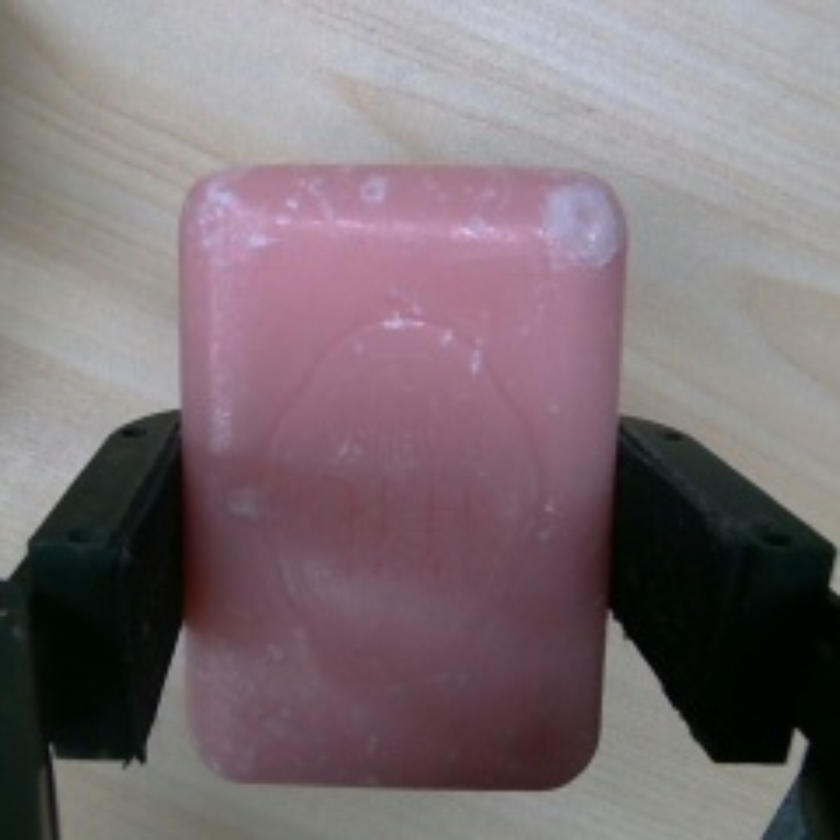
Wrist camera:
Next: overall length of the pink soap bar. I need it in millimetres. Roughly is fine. 67 mm.
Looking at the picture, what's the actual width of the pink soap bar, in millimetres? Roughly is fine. 46 mm.
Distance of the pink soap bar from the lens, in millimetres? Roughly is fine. 78 mm.
